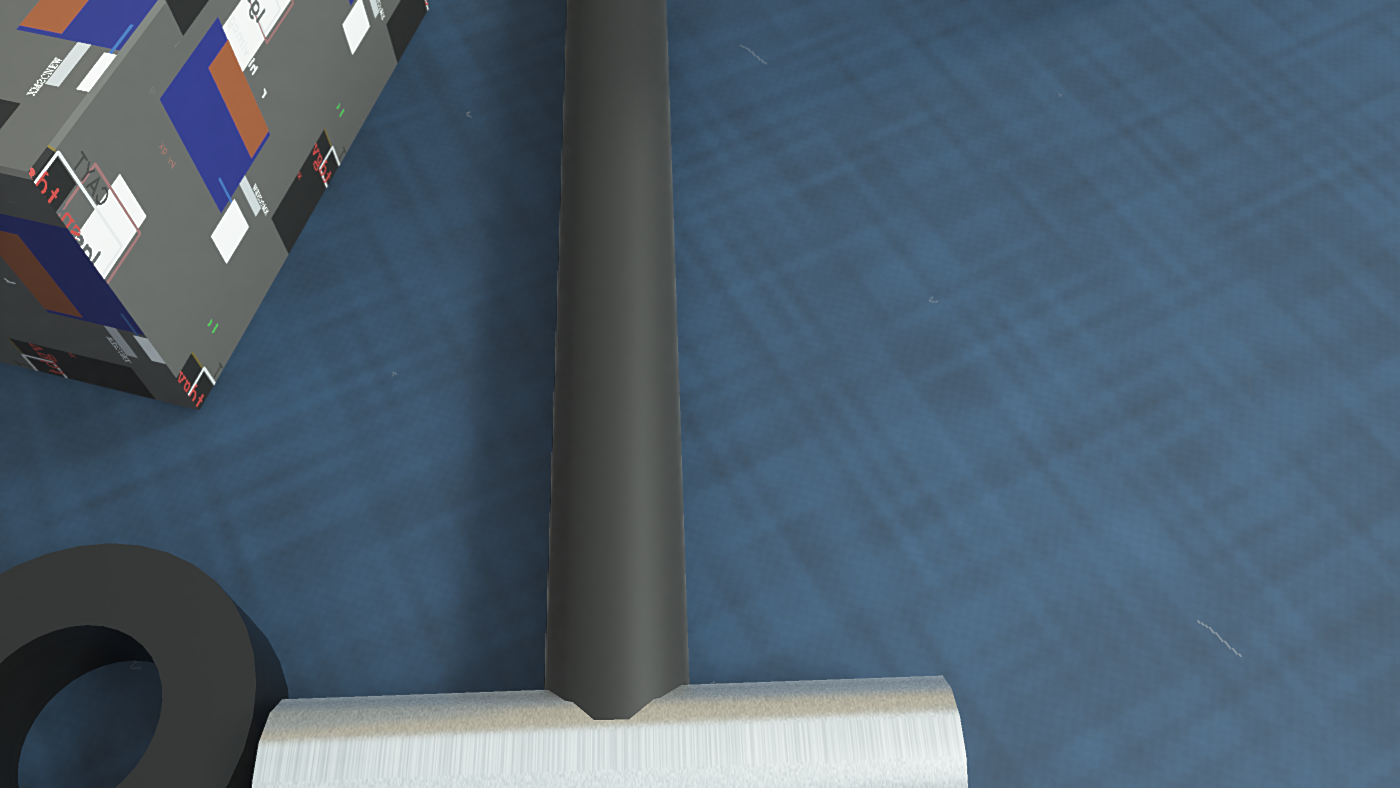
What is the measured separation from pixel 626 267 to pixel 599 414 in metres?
0.034

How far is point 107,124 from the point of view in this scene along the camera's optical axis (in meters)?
0.192

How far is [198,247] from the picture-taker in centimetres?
22.6

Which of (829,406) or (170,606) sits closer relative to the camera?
(170,606)

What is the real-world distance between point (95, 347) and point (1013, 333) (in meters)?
0.190

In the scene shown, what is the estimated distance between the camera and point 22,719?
0.203 meters

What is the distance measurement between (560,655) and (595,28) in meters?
0.148

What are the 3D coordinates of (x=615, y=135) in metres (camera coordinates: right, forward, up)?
(-0.018, 0.247, 0.056)

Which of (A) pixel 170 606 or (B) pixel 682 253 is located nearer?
(A) pixel 170 606

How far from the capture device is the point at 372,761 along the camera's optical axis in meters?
0.177

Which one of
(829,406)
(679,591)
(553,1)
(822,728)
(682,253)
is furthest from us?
(553,1)

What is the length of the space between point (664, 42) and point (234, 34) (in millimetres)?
98

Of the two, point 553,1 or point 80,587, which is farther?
point 553,1

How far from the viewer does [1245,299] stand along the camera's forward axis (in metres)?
0.257

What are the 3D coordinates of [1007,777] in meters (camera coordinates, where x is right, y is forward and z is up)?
(0.054, 0.202, -0.068)

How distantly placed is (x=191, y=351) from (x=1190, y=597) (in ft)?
0.666

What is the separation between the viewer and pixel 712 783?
17.7 cm

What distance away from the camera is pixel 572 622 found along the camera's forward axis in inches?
7.56

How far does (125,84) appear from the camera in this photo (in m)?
0.195

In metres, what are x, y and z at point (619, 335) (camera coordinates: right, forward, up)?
(-0.015, 0.220, 0.011)

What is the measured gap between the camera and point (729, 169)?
276 mm

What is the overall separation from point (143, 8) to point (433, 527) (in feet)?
0.350

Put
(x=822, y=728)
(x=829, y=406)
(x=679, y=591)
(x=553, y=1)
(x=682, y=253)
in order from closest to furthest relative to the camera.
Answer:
(x=822, y=728)
(x=679, y=591)
(x=829, y=406)
(x=682, y=253)
(x=553, y=1)
